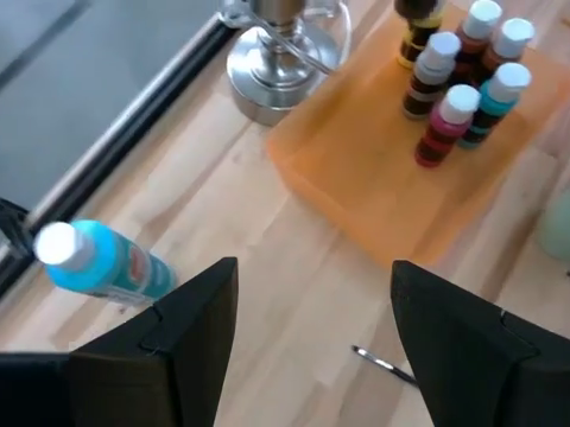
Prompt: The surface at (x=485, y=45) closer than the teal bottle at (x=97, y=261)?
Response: no

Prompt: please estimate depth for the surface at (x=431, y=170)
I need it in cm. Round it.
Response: The range from the camera to the surface at (x=431, y=170) is 41 centimeters.

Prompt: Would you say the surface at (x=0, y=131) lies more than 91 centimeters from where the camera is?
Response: yes

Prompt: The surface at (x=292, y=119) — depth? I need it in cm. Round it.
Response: The estimated depth of the surface at (x=292, y=119) from the camera is 39 centimeters.

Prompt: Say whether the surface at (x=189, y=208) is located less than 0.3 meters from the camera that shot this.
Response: no

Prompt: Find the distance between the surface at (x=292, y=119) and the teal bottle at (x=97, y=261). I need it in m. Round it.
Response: The 3D distance between the surface at (x=292, y=119) and the teal bottle at (x=97, y=261) comes to 0.23 meters.

